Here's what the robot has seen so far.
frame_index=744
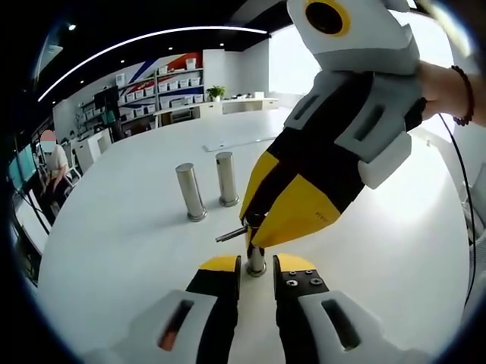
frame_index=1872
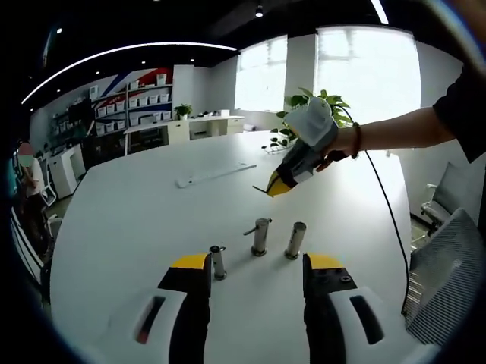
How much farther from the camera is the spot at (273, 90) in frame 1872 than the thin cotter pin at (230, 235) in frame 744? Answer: 2953 millimeters.
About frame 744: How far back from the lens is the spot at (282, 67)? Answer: 3164 millimeters.
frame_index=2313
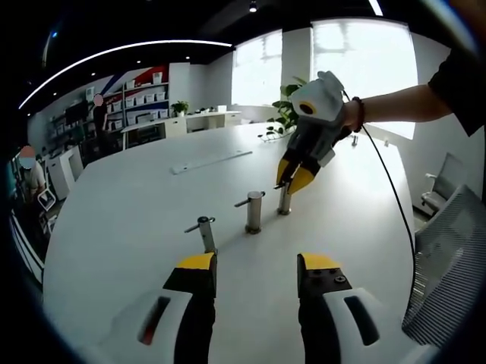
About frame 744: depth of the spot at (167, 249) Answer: 142 millimeters.
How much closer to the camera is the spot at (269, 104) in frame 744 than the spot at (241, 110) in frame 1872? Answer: 931 millimeters.
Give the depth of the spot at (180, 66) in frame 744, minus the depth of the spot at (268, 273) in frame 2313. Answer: 3551 millimeters.
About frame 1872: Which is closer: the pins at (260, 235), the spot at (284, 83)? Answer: The pins at (260, 235).
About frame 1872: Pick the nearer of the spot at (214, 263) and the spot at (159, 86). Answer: The spot at (214, 263).
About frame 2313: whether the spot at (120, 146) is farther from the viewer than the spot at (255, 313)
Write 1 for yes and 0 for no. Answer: 1
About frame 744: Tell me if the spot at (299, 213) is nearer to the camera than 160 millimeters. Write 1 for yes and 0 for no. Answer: 1
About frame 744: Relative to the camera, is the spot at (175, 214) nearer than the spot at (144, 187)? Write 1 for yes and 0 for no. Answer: 1
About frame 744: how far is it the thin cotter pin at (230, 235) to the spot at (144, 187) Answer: 237 millimeters.
